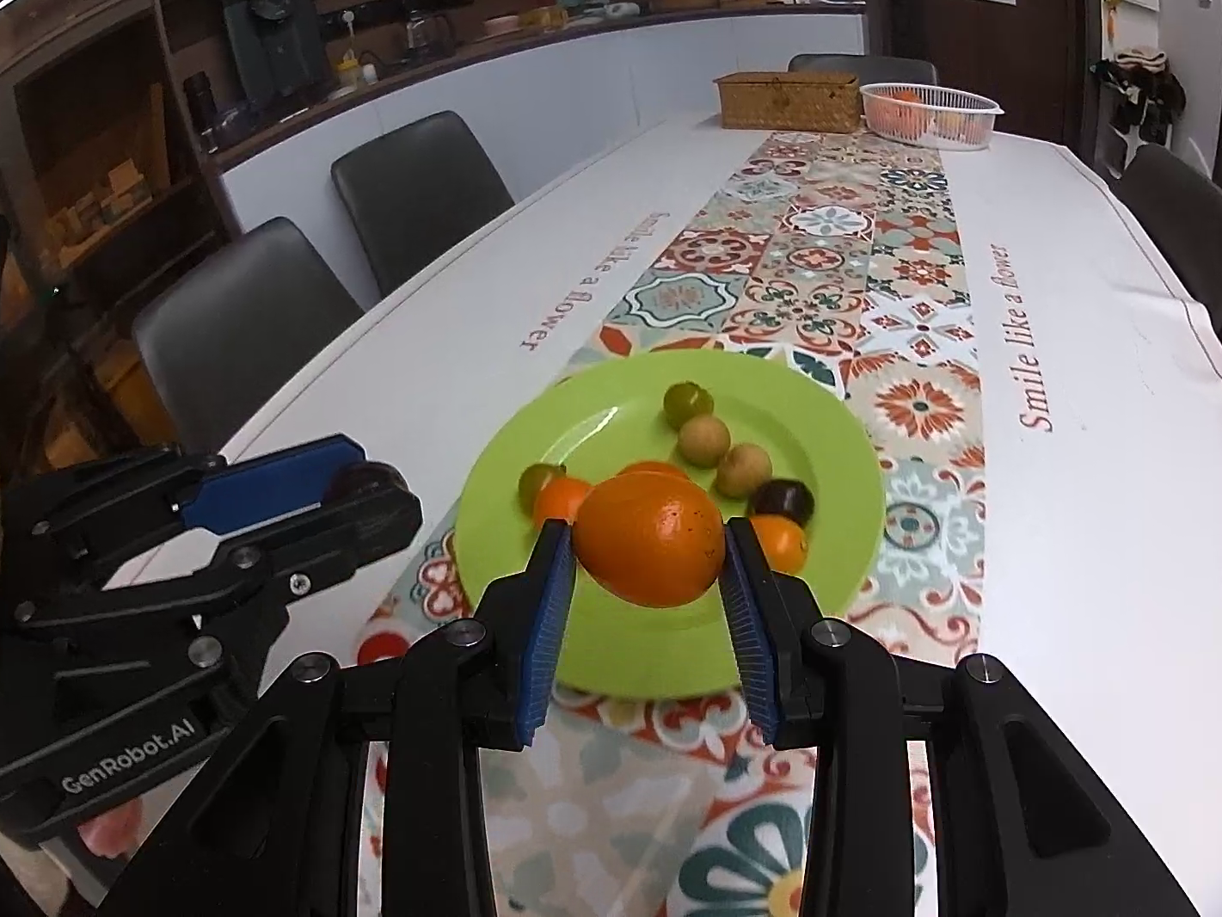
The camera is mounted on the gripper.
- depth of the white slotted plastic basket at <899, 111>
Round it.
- 73 centimeters.
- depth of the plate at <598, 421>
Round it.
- 32 centimeters.
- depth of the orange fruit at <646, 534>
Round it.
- 11 centimeters.
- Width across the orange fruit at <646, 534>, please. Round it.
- 3 centimeters wide.
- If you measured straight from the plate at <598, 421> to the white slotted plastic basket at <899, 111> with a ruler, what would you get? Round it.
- Best guess: 78 centimeters.
